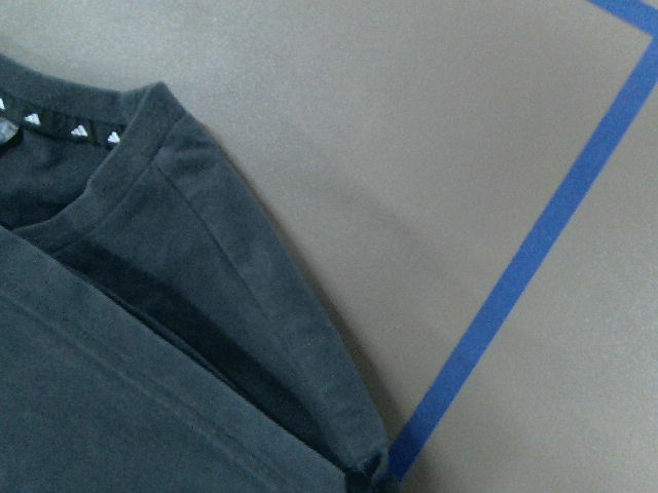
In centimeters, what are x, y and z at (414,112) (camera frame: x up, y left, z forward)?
(5.3, -3.4, 18.9)

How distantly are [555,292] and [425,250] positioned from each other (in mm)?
51

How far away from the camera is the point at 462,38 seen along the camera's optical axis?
18.9 cm

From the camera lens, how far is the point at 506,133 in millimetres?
185

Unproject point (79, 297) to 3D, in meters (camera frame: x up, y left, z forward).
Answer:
(-0.020, 0.097, 0.184)

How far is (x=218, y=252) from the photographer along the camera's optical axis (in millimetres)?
187

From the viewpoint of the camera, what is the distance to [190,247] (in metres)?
0.189

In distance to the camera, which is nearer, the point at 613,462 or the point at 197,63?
the point at 613,462

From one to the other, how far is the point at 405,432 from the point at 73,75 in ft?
0.659

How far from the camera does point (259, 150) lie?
0.193 m

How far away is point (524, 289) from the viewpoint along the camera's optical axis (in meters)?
0.181

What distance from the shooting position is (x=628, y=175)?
0.590ft

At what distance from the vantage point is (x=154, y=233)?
7.48 inches

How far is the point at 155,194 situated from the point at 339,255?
0.077 metres

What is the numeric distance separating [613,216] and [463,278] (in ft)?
0.199

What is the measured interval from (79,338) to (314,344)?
0.299 ft

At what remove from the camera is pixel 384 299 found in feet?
0.609

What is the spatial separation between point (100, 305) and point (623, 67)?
0.221 m

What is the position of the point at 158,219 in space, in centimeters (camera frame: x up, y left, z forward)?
(1.0, 6.8, 19.0)
